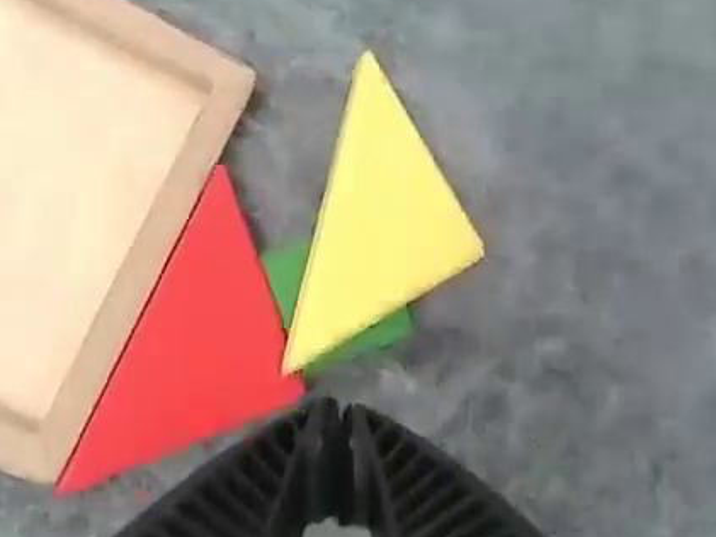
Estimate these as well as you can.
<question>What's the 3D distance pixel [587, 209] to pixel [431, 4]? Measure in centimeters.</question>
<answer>Just about 8.4 centimeters.</answer>
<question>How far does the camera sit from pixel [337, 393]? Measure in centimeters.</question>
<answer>22.3 centimeters or so.</answer>
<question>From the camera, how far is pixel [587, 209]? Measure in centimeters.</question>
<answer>25.2 centimeters, roughly.</answer>
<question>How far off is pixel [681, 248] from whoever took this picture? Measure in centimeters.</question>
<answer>It's roughly 26.0 centimeters from the lens.</answer>
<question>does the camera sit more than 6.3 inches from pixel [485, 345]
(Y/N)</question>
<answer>Y</answer>
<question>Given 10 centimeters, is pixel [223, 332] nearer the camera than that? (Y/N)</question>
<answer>N</answer>
